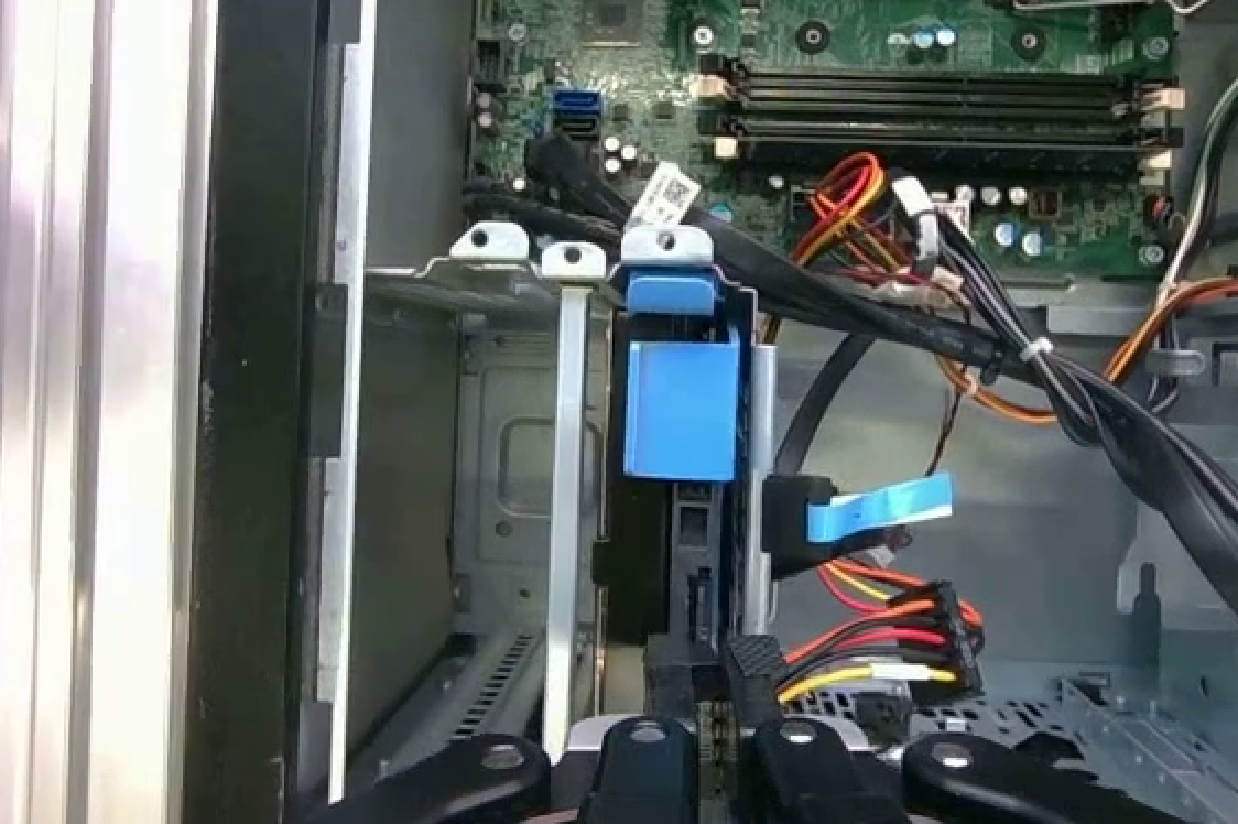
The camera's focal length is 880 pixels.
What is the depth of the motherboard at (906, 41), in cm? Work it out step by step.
Real size ~ 24.2 cm
Edge pixels: (479, 41), (1173, 41)
Size in the image = 1173 - 479 = 694 px
Depth = focal length * real size / size in the image = 880 * 24.2 / 694 = 30.7 cm
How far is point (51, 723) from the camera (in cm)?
33.9
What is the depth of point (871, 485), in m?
0.323
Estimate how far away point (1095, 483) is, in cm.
31.8
